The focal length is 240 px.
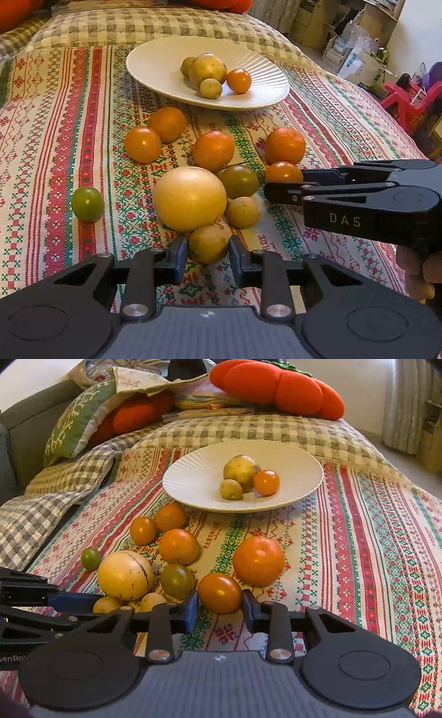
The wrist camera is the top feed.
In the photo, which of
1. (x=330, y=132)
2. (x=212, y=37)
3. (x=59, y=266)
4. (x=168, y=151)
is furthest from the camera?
(x=212, y=37)

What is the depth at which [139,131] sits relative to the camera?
20.8 cm

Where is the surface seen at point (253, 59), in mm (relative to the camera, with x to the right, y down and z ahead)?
(53, -190, 349)

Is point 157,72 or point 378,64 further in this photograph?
point 378,64

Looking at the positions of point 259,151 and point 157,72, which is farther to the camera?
point 157,72

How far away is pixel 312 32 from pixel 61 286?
2620 millimetres

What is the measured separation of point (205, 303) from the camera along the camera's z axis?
151mm

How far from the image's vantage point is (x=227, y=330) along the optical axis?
2.10 inches

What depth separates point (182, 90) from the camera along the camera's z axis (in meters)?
0.294

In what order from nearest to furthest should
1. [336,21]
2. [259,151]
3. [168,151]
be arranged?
[168,151], [259,151], [336,21]

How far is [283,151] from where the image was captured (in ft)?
0.774

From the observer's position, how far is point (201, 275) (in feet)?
0.542

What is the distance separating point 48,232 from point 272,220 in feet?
0.624

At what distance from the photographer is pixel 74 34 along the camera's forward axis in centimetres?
27.2

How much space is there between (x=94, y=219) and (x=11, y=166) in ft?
0.418

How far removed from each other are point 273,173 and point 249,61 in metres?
0.226

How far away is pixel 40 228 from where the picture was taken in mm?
153

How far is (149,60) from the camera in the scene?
0.955 ft

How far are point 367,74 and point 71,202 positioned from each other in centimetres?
197.6

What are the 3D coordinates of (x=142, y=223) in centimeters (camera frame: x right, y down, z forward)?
(-6.1, 3.5, 18.1)

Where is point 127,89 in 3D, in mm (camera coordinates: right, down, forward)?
(-123, -121, 291)

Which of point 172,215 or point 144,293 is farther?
point 172,215

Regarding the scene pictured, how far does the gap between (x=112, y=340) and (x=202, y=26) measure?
1.476 ft
